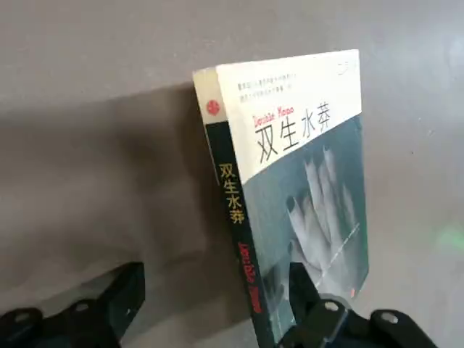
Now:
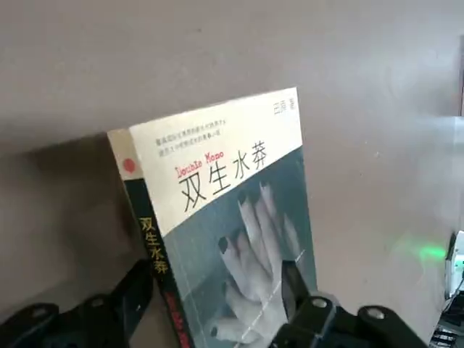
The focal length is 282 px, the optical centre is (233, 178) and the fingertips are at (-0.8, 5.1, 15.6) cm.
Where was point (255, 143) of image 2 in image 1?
[320, 103]
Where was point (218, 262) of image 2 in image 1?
[286, 220]
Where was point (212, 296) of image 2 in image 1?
[280, 255]
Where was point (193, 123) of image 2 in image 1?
[269, 73]
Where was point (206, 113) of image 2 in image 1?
[279, 64]
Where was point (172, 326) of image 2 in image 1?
[244, 282]
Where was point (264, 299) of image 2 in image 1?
[324, 267]
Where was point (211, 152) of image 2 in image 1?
[283, 106]
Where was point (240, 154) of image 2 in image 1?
[307, 112]
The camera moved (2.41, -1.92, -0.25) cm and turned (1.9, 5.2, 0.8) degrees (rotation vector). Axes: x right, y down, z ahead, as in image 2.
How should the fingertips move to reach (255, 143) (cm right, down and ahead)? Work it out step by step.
In image 1: (320, 103)
Lens distortion: small
Corrected for the turn = (320, 103) rotated by (-1.9, -5.2, -0.8) degrees = (291, 114)
Parallax in x = 291 - 255 = 36 px
Pixels from centre = 291 - 233 = 58 px
Depth = (focal length * move right - pixels from centre * move ahead) / parallax = (282 * 2.41 - 58 * (-0.25)) / 36 = (679.62 - (-14.5)) / 36 = 694.12 / 36 = 19.3 cm
Right of the camera = (x - centre x) * depth / focal length = (255 - 233) * 19.3 / 282 = 1.5 cm
Down from the camera = (y - centre y) * depth / focal length = (143 - 178) * 19.3 / 282 = -2.4 cm
Offset = (right, down, depth) - fingertips = (1.5, -2.4, 19.3) - (-0.8, 5.1, 15.6) = (2.3, -7.5, 3.7) cm
Is that point where the fingertips would close? no
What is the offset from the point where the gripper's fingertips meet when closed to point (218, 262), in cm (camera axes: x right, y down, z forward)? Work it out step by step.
In image 1: (286, 220)
Lens distortion: small
Corrected for the turn = (286, 220) rotated by (-1.9, -5.2, -0.8) degrees = (261, 228)
Parallax in x = 261 - 218 = 43 px
Pixels from centre = 261 - 233 = 28 px
Depth = (focal length * move right - pixels from centre * move ahead) / parallax = (282 * 2.41 - 28 * (-0.25)) / 43 = (679.62 - (-7)) / 43 = 686.62 / 43 = 16.0 cm
Right of the camera = (x - centre x) * depth / focal length = (218 - 233) * 16.0 / 282 = -0.9 cm
Down from the camera = (y - centre y) * depth / focal length = (262 - 178) * 16.0 / 282 = 4.8 cm
Offset = (right, down, depth) - fingertips = (-0.9, 4.8, 16.0) - (-0.8, 5.1, 15.6) = (-0.1, -0.3, 0.4) cm
Is that point where the fingertips would close? yes
